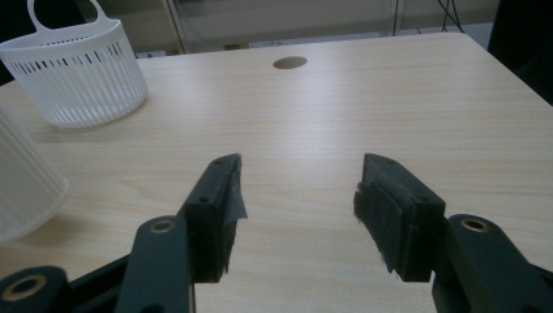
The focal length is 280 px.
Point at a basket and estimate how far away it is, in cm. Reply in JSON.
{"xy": [72, 64], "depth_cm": 29.7}
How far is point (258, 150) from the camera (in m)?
0.259
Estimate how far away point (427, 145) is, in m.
0.237
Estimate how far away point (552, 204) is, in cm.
17.7
